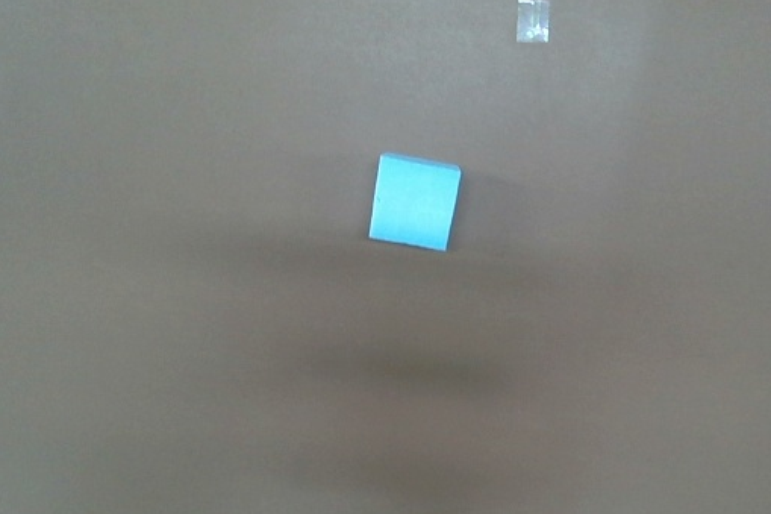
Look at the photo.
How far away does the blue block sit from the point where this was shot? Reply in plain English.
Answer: I'd estimate 44.0 cm.
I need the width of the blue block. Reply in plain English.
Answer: Roughly 6.0 cm.
